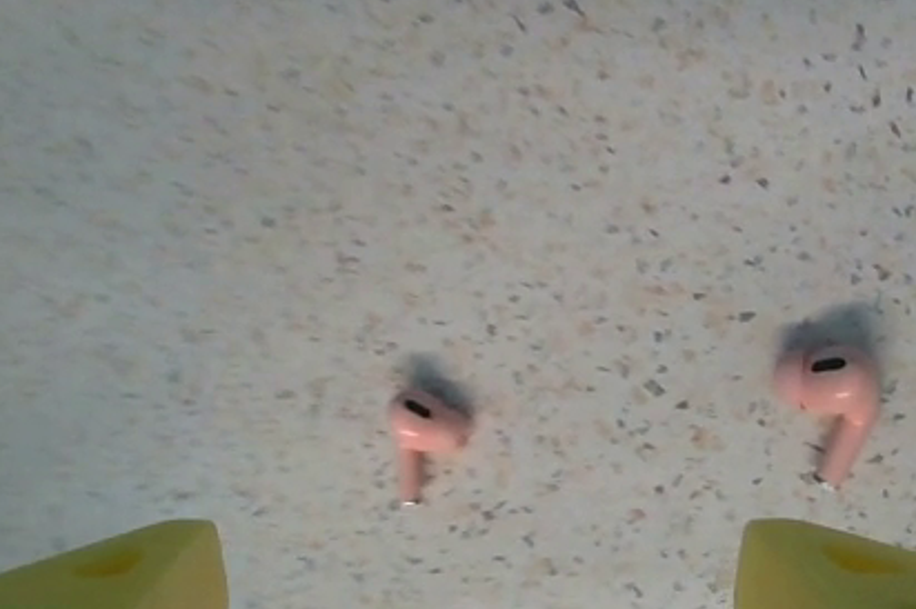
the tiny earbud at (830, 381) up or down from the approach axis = down
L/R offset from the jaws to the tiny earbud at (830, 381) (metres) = right 0.075
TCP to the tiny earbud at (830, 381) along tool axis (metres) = 0.082
